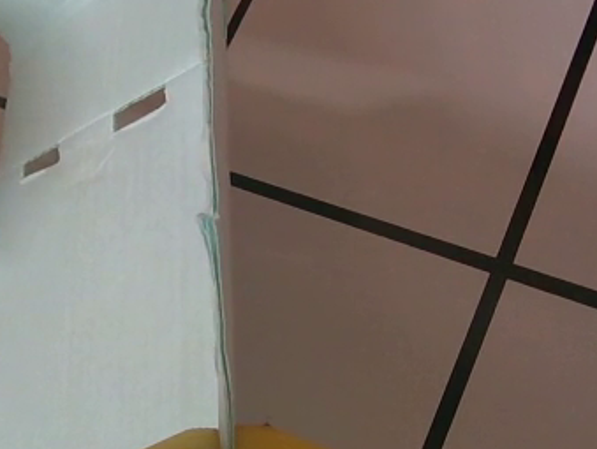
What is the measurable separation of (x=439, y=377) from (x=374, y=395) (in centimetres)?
1.6

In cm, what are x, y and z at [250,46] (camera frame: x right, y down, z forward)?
(-1.5, -5.5, 21.5)

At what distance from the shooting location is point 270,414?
6.88 inches

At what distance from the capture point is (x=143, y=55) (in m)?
0.159

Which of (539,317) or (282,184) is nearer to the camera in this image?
(539,317)

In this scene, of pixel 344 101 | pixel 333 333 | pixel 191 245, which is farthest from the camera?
pixel 344 101

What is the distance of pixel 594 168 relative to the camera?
17.6 cm

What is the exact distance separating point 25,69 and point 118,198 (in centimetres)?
7.0

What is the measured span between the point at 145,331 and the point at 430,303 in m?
0.071

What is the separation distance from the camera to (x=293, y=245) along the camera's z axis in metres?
0.189

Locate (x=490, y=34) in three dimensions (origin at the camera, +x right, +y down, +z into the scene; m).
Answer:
(0.052, -0.052, 0.195)

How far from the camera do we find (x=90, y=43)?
176mm

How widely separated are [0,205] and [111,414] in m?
0.079

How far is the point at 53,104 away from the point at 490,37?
120mm

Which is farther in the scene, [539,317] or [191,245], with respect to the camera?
[539,317]

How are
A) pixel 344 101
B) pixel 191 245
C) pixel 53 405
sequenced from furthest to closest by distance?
1. pixel 344 101
2. pixel 53 405
3. pixel 191 245

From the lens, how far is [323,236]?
187 mm

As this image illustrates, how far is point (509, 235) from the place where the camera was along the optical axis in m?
0.175

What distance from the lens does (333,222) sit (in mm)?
188

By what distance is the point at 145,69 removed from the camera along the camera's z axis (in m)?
0.158

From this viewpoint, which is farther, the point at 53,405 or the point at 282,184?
the point at 282,184

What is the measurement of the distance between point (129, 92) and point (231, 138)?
5.0cm

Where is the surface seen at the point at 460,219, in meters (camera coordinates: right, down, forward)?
(0.040, -0.001, 0.180)
